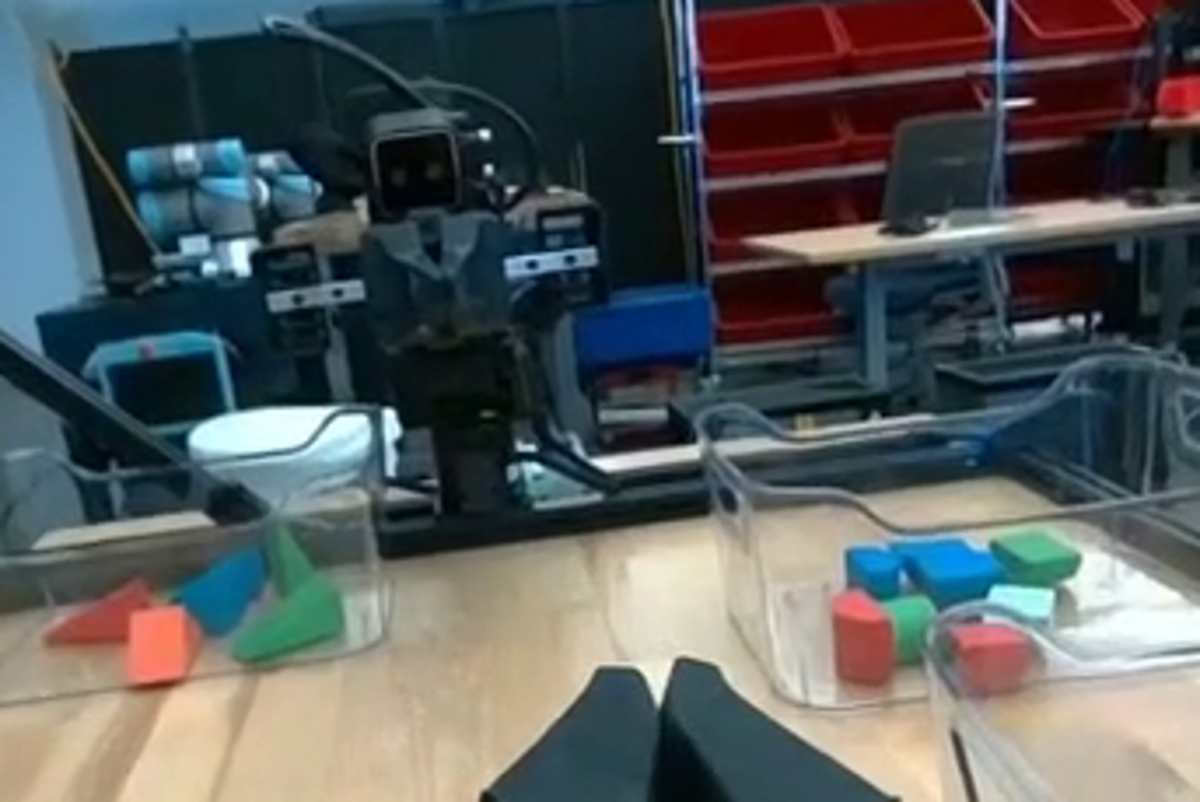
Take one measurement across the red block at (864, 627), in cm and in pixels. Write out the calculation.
Real size ≈ 3.9 cm
Endpoints: (864, 593), (864, 681)
Size in the image = 681 - 593 = 88 px
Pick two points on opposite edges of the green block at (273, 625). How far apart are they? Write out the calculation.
Real size ≈ 6.0 cm
Endpoints: (235, 640), (340, 600)
Size in the image = √((340 - 235)² + (640 - 600)²) = 112 px
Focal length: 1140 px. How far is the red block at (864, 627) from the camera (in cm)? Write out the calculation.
Depth = focal length · real size / size in the image = 1140 · 3.9 / 88 = 50.5 cm
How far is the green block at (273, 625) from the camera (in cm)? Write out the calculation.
Depth = focal length · real size / size in the image = 1140 · 6.0 / 112 = 61.1 cm
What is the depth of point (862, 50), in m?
3.743
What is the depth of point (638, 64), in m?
3.924
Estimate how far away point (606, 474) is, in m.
0.796
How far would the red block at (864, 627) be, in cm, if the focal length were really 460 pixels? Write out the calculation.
Depth = focal length · real size / size in the image = 460 · 3.9 / 88 = 20.4 cm
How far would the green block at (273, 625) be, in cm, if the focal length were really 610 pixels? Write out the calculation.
Depth = focal length · real size / size in the image = 610 · 6.0 / 112 = 32.7 cm
